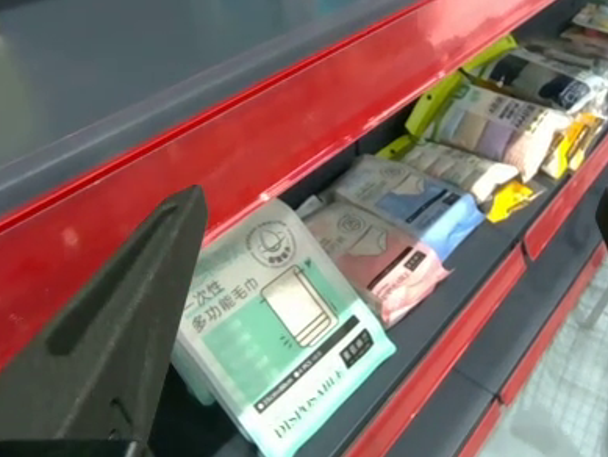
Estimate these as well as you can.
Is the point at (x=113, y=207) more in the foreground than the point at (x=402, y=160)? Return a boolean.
True
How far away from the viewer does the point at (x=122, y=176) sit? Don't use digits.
Sixteen centimetres.
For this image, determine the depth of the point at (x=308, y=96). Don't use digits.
Twenty centimetres.
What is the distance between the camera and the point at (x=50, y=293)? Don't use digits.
Sixteen centimetres.
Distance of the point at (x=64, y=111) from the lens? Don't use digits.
Eighteen centimetres.
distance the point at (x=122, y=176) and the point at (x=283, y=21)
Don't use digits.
Ten centimetres.
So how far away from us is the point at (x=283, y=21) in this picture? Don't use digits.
Twenty-two centimetres.
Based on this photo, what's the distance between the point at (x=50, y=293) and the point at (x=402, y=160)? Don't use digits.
Sixty-seven centimetres.
